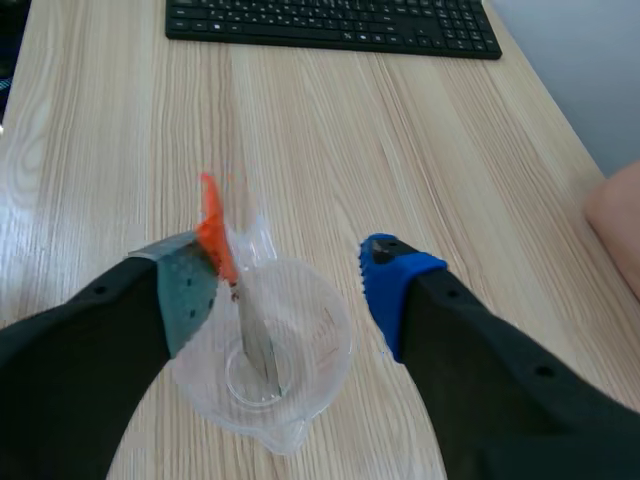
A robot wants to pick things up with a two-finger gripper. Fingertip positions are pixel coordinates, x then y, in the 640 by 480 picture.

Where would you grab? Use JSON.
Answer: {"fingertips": [[301, 359], [358, 371]]}

